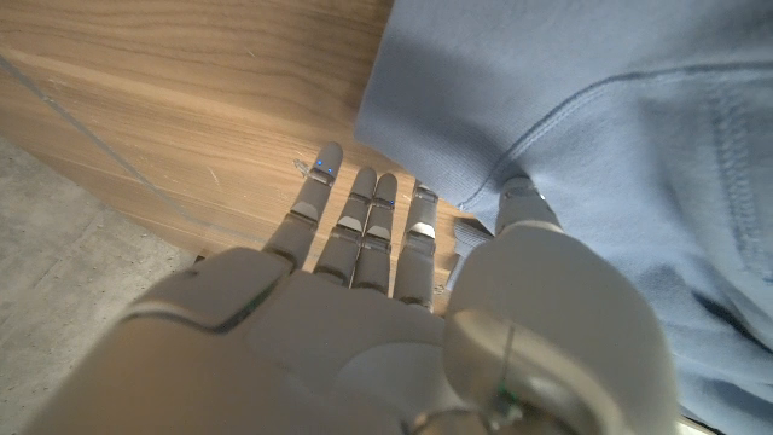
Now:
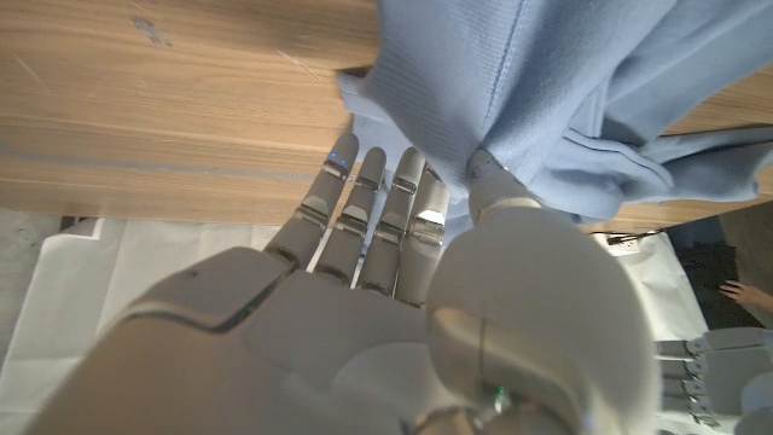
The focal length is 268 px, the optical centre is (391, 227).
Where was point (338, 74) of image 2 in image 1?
[456, 221]
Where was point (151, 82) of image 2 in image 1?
[292, 197]
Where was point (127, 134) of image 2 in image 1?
[261, 222]
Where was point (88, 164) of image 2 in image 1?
[227, 232]
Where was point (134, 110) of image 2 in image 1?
[273, 210]
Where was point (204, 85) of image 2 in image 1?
[332, 206]
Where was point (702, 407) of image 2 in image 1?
out of view
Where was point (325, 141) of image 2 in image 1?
hidden
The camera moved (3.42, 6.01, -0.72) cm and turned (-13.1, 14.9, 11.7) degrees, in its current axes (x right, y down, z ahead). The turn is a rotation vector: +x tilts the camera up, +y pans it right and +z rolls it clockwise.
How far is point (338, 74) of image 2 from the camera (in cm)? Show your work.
Same point in image 1: (456, 221)
Lens distortion: small, but non-square pixels can throw off triangulation
Depth ≈ 23.1 cm
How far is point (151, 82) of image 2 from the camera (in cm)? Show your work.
Same point in image 1: (292, 197)
Lens distortion: small, but non-square pixels can throw off triangulation
Depth ≈ 23.8 cm
